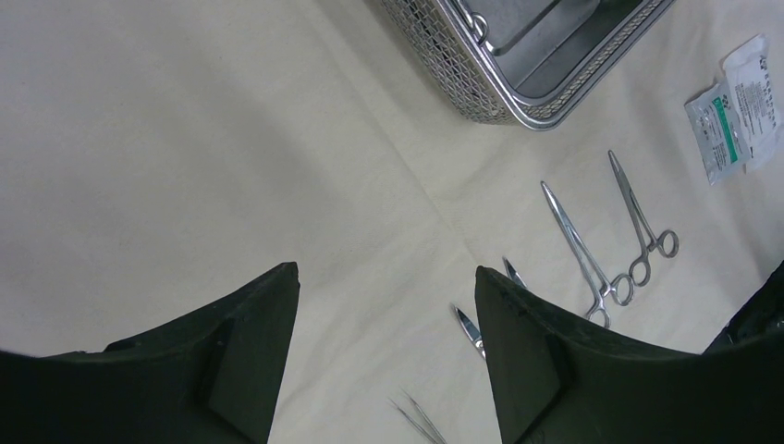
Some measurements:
Estimate how far from the lens the packets near column 740, row 104 is. Reply in plain English.
Answer:
15.2in from the camera.
Figure out whether the packets near column 740, row 104 lies left or right of the hand. Reply in plain English.
Answer:
I'm going with right.
The distance from the gripper fingertips to the cloth near column 185, row 139 is what? Reply in plain English.
Answer:
Distance is 5.9in.
